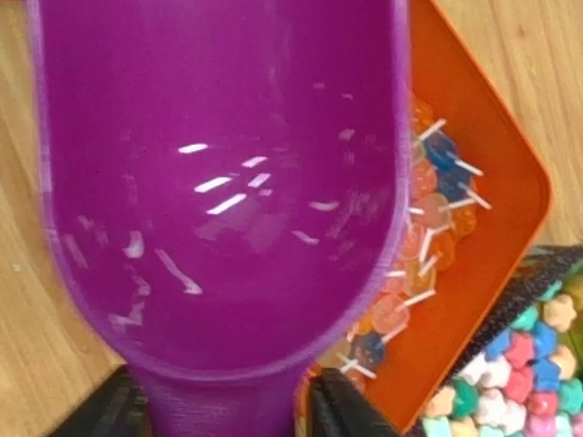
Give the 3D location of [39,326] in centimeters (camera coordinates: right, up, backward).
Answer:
(-11.6, -5.0, -37.6)

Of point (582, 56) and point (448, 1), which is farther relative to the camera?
point (582, 56)

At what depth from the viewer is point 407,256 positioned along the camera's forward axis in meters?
0.486

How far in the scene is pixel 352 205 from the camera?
12.9cm

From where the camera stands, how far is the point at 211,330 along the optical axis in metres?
0.123

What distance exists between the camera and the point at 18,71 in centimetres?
37.3

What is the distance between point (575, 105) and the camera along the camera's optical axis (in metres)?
0.588

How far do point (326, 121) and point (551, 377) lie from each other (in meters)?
0.462

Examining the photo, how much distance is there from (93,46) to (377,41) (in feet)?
0.141

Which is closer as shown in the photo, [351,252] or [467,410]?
[351,252]

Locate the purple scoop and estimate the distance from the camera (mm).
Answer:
[217,116], 127 mm

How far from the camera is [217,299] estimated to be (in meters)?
0.124

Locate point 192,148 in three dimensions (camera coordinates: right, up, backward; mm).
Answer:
(-15, 10, -126)

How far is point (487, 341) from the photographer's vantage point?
1.519 feet

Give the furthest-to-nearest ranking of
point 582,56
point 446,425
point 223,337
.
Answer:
point 582,56, point 446,425, point 223,337

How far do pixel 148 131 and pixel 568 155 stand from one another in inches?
19.75

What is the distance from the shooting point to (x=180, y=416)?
124mm
